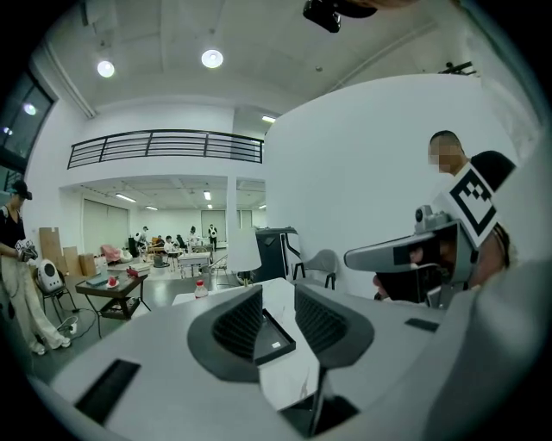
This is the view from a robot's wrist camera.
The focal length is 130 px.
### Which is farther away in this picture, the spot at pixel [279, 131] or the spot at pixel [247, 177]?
The spot at pixel [247, 177] is the farther one.

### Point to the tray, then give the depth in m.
[278, 337], 0.4 m

